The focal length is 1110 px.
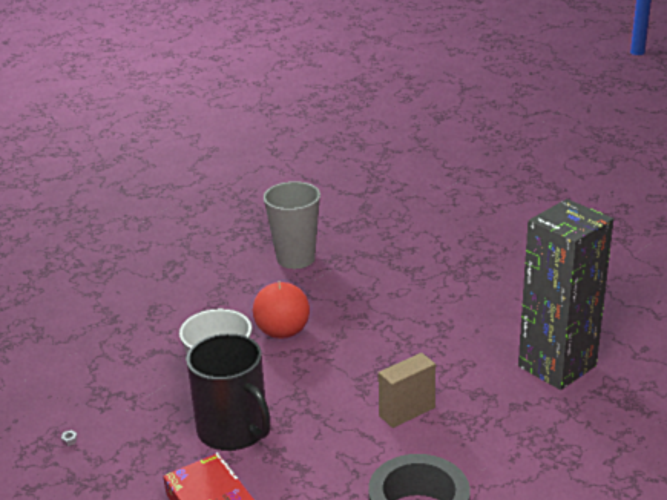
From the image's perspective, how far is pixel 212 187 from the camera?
183.2cm

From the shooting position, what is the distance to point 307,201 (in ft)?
5.31

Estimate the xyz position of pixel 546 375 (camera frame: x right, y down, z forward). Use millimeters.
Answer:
(260, 153, 1366)

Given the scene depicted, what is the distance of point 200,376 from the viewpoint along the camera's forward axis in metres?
1.24

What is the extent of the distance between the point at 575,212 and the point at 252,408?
0.44m

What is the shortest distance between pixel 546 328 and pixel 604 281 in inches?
3.45

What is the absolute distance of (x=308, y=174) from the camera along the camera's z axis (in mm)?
1859

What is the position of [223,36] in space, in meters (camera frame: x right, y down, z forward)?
(-0.240, -0.464, 2.416)

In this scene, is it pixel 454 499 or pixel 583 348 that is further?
pixel 583 348

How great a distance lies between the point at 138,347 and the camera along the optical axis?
146.3 cm

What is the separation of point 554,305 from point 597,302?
0.197ft

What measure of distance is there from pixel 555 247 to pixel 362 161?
666 millimetres

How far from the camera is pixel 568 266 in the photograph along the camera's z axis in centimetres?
126.8

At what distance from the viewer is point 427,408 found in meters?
1.33

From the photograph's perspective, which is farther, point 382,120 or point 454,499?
point 382,120

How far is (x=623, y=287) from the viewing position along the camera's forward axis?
1541mm
